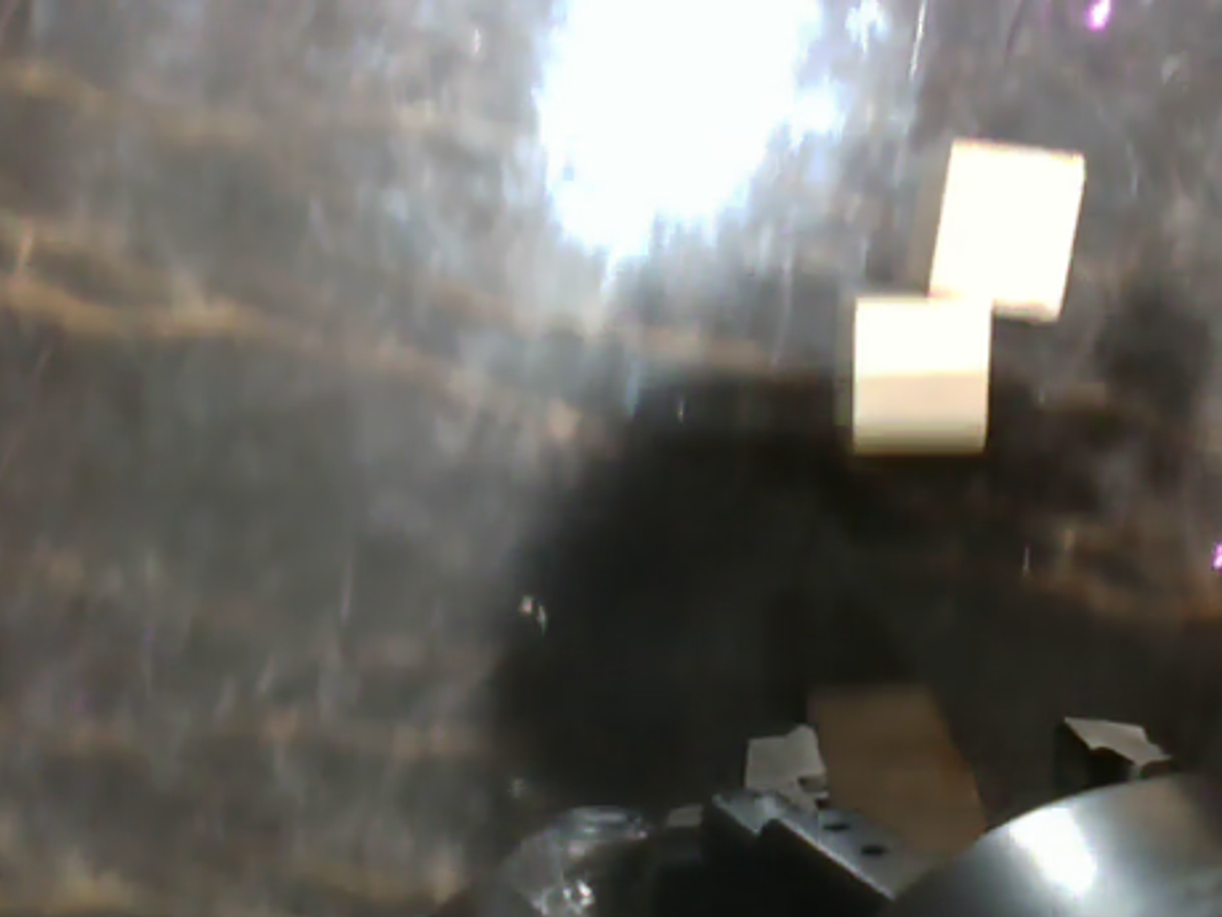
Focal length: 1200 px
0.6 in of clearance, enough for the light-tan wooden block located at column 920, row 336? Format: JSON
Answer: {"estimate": false}
